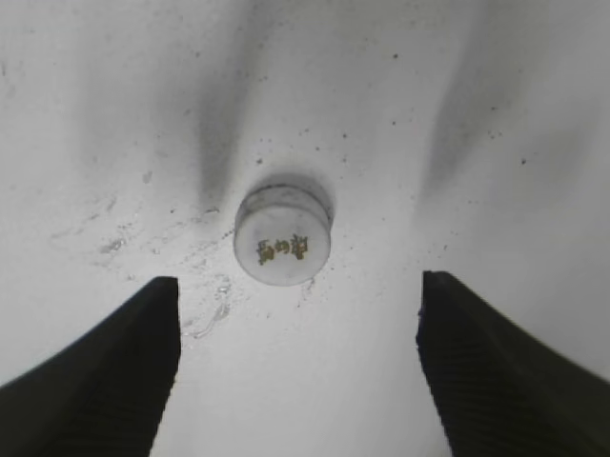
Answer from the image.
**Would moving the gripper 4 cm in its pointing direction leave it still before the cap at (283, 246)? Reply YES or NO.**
NO

